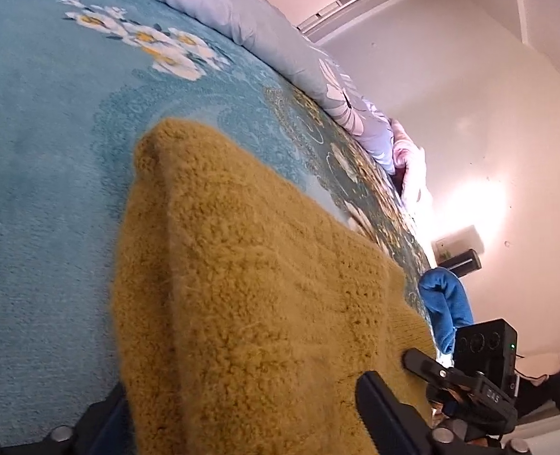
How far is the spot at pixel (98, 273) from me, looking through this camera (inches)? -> The depth is 4.3 in.
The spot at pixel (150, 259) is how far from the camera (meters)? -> Depth: 0.103 m.
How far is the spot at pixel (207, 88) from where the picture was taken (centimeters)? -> About 28.3 cm.
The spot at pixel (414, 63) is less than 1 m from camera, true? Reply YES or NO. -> NO
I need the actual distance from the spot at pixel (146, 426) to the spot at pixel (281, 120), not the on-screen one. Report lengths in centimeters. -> It's about 38.3 cm.
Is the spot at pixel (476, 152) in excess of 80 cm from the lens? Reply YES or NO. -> YES
